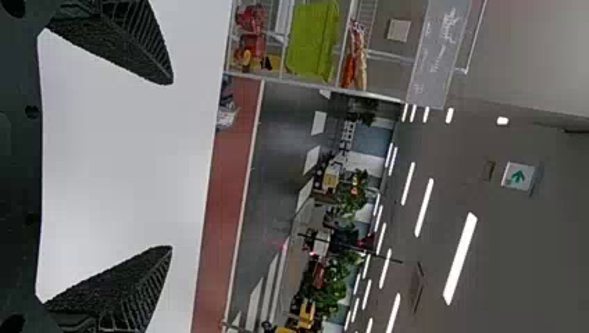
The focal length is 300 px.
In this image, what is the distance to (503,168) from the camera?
337.5 centimetres

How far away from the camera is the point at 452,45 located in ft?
4.817

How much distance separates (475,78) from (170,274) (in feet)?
6.626

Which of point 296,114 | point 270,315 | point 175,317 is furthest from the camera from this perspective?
point 270,315

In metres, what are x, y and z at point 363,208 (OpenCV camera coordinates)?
(2.125, 1.358, 9.340)

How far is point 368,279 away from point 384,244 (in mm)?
1065

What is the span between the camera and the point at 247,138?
3.099 m

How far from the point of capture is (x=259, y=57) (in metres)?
1.560

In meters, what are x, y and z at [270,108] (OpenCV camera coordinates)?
(-0.289, -0.662, 3.542)

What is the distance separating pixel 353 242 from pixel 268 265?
141.15 inches

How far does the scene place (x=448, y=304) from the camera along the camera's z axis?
3.932 metres

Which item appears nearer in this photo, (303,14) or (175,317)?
(175,317)

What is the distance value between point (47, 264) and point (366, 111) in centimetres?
1075.6

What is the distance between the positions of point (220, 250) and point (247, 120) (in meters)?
1.371

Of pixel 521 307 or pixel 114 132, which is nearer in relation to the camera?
pixel 114 132

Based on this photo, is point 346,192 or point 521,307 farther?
point 346,192

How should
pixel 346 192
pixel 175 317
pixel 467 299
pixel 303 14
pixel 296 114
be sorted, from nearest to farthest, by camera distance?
pixel 175 317, pixel 303 14, pixel 467 299, pixel 296 114, pixel 346 192

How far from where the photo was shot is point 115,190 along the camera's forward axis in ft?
1.203

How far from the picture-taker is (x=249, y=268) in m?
4.026

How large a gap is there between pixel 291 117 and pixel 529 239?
3176 mm

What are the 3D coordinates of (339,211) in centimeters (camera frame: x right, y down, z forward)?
(130.7, 135.5, 877.2)

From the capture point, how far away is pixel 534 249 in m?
2.561

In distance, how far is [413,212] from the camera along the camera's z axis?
6859mm
